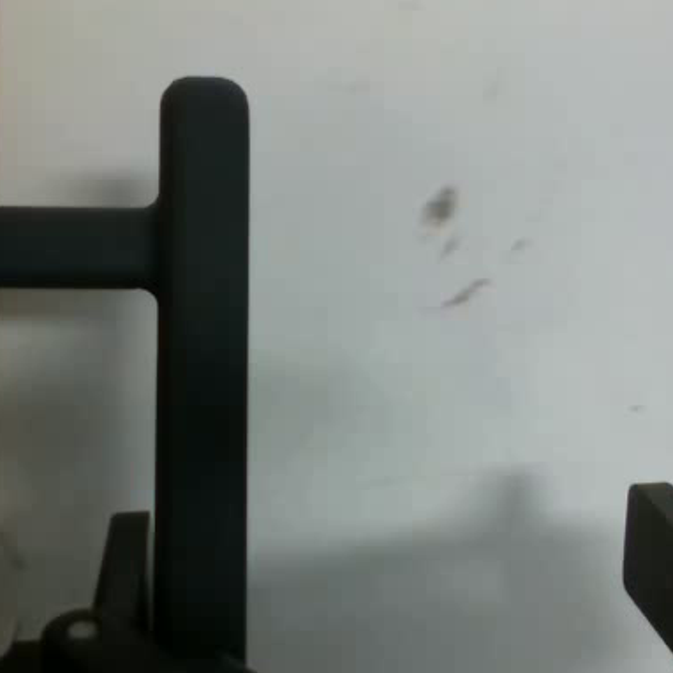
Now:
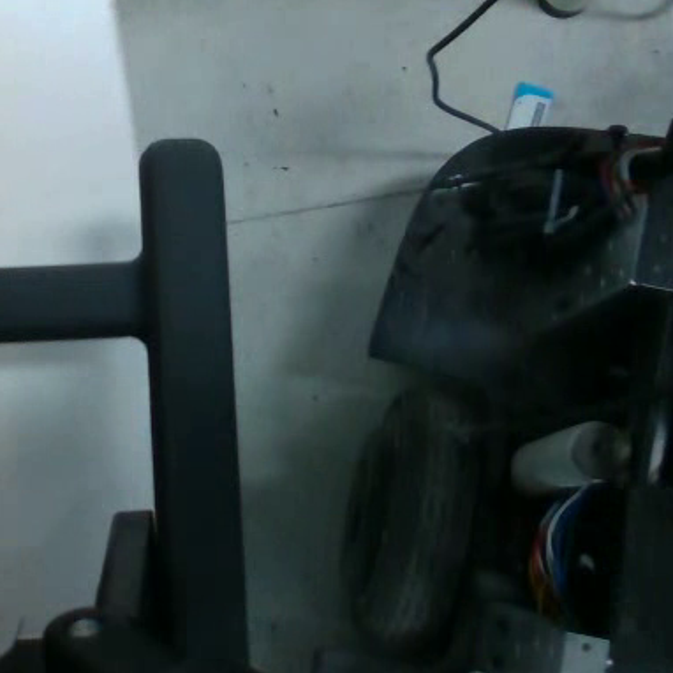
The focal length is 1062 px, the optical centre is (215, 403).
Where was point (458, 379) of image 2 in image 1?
out of view
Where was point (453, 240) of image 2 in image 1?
out of view
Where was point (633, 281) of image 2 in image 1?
out of view
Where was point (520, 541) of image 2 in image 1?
out of view
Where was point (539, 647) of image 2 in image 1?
out of view
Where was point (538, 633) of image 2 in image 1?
out of view
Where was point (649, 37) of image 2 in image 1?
out of view
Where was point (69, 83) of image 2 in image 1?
out of view
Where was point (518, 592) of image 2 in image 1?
out of view
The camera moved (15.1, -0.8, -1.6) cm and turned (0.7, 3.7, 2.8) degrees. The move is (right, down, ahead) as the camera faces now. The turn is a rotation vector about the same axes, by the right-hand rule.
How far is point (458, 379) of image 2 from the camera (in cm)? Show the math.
Match in image 1: out of view, so can't triangulate
Estimated depth ≈ 66.1 cm
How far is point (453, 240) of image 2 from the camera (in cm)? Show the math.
Match in image 1: out of view, so can't triangulate
Estimated depth ≈ 65.9 cm
